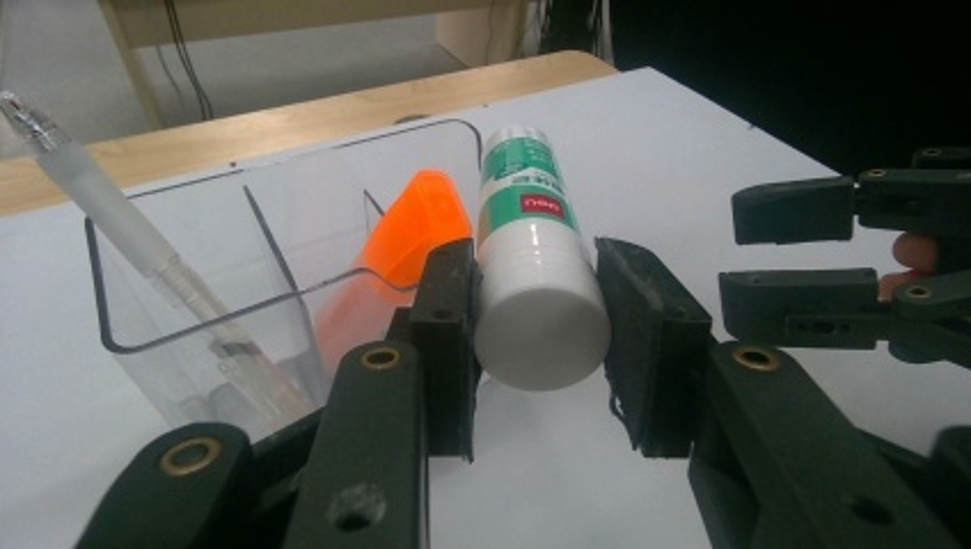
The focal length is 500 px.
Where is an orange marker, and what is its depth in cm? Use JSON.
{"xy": [422, 223], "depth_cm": 14.0}
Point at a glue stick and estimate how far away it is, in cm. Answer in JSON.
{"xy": [541, 319], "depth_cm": 8.8}
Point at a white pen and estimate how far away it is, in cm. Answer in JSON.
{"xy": [280, 401], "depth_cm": 15.3}
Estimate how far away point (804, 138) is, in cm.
94.7
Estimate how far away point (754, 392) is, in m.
0.063
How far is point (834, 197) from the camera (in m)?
0.186
